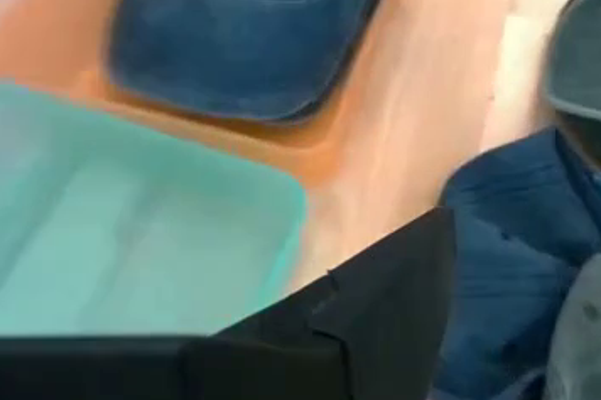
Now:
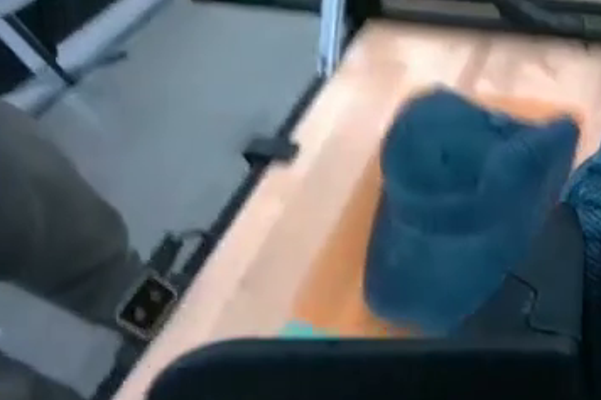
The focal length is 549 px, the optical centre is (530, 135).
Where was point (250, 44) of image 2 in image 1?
out of view
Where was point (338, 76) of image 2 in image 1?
out of view
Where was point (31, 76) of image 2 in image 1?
out of view
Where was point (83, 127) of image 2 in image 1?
out of view
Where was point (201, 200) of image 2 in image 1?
out of view
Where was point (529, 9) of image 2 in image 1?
out of view
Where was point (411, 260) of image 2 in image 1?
[179, 18]
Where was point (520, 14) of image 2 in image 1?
out of view
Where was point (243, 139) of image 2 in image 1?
out of view
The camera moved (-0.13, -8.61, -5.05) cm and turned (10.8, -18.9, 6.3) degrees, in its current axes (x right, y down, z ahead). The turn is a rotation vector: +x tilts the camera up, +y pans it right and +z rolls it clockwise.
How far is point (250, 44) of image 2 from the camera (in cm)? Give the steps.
Match in image 1: out of view, so can't triangulate
Depth ≈ 201.8 cm
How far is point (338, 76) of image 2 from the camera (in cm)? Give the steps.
Match in image 1: out of view, so can't triangulate
Depth ≈ 67.9 cm
